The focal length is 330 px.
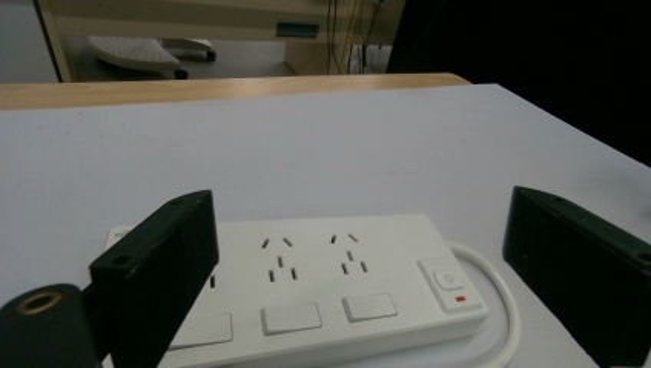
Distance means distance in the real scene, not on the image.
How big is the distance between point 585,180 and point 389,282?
0.364m

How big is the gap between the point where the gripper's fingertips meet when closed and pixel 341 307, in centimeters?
8.9

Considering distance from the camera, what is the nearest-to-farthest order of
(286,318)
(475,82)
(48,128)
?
(286,318)
(48,128)
(475,82)

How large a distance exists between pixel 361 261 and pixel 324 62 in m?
1.590

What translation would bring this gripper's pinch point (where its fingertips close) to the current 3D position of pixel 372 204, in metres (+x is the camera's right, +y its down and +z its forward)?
(0.031, 0.010, 0.177)

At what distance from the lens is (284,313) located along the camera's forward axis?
168 millimetres

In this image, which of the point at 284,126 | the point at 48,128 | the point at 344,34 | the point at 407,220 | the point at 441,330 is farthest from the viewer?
the point at 344,34

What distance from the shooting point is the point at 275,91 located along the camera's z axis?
1.484ft

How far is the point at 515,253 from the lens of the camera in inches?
3.67

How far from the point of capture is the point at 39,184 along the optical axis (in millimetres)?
231

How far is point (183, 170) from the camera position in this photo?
273mm

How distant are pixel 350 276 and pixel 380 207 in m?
0.104

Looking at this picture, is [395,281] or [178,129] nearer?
[395,281]

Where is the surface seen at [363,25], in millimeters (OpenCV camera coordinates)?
(180, -769, 1603)

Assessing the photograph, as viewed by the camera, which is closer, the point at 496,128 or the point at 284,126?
the point at 284,126

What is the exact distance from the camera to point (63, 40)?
3.641 feet

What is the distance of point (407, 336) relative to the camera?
7.19 inches

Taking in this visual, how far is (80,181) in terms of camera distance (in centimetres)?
24.1

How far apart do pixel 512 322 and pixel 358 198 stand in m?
0.144

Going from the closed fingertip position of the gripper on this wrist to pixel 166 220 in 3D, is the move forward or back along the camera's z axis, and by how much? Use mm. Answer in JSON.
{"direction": "back", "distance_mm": 35}

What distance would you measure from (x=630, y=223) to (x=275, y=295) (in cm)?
39.8

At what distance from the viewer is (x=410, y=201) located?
305mm

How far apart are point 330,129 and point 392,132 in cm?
7.9

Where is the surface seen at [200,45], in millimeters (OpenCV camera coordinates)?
(-677, -752, 1789)

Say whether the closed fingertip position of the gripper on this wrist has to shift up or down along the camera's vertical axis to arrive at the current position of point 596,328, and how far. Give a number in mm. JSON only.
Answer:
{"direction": "down", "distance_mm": 23}

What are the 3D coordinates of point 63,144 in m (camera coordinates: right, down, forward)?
(-0.212, -0.032, 0.267)

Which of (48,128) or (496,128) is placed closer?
(48,128)
